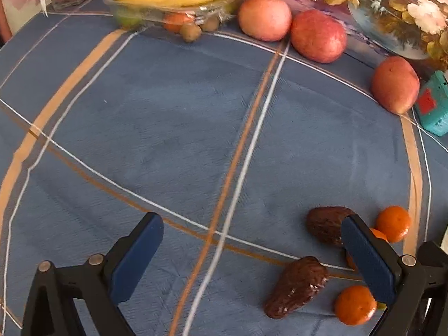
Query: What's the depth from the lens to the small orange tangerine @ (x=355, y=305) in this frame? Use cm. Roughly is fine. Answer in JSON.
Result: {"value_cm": 12}
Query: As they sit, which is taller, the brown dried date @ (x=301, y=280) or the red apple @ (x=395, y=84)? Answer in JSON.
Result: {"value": "red apple"}
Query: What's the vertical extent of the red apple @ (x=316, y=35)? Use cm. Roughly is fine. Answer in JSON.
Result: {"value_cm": 5}
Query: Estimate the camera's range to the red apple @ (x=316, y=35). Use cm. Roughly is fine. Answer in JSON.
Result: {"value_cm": 23}
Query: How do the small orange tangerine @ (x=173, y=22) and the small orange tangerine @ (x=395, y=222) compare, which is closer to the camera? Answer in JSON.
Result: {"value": "small orange tangerine @ (x=395, y=222)"}
